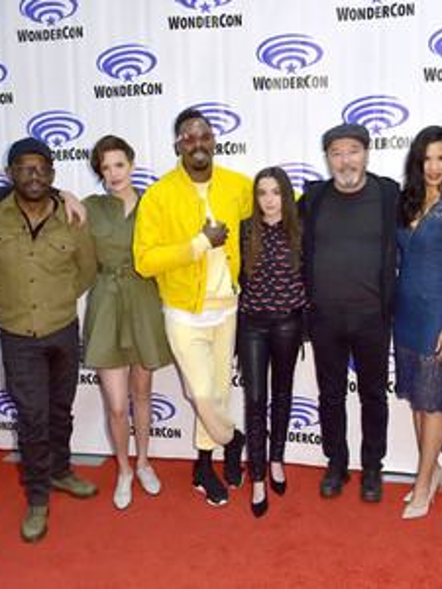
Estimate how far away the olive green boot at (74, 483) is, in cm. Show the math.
Opposite edges: (51, 479), (96, 495)
Real span: about 24.9 cm
Span in pixels = sqrt((96 - 51)^2 + (495 - 479)^2) = 48 px
Focal length: about 590 px
Depth = focal length * real span / span in pixels = 590 * 24.9 / 48 = 306.1 cm
